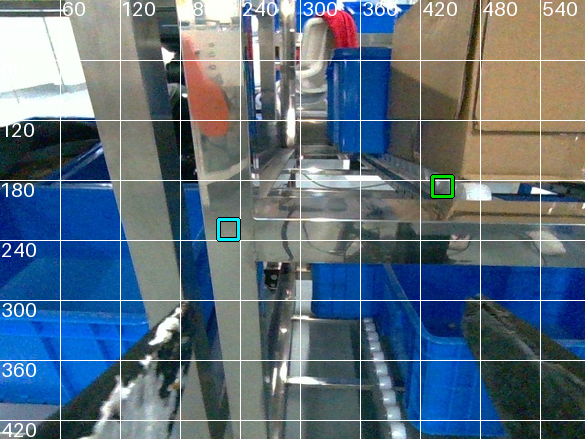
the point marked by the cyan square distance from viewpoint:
10.4 in
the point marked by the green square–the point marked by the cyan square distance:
9.0 in
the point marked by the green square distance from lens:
14.7 in
